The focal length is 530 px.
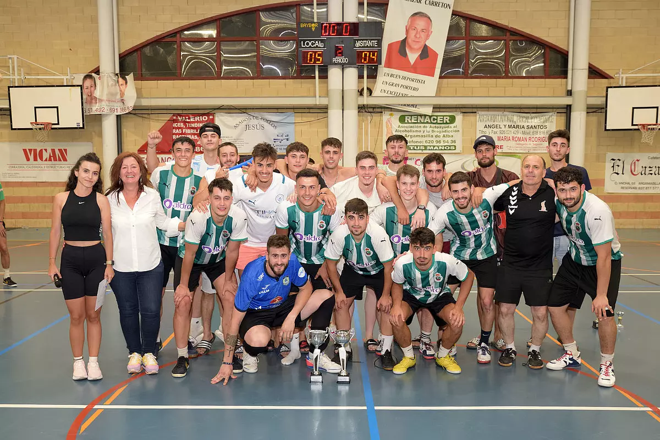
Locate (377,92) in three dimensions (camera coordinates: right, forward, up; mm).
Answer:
(1425, 16094, 3875)

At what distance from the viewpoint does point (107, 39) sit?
52.4 ft

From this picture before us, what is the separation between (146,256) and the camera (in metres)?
5.13

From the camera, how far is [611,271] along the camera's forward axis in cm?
518

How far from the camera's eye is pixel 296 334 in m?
5.70

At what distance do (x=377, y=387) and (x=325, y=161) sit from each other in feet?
8.43

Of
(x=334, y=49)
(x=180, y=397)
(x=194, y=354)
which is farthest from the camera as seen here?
(x=334, y=49)

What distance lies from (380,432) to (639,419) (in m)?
2.13

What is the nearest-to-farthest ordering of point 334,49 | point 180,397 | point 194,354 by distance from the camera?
point 180,397
point 194,354
point 334,49

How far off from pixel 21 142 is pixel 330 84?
10.1 m

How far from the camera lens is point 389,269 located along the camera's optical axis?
5426 millimetres

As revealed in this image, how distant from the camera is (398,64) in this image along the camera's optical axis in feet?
52.1

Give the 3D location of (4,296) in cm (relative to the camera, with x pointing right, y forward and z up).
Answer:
(-524, 855, -123)

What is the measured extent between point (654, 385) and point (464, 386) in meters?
1.79

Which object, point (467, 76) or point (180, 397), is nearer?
point (180, 397)

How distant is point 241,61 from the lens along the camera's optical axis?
1669 cm

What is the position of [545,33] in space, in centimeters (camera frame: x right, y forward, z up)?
(664, 1638, 576)

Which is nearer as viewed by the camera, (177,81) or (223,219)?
(223,219)

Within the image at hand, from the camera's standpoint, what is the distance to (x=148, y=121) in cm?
1683

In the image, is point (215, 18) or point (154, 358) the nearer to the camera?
point (154, 358)

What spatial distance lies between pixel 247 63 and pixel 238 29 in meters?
1.07

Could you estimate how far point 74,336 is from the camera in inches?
199

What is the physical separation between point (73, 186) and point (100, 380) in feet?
6.20
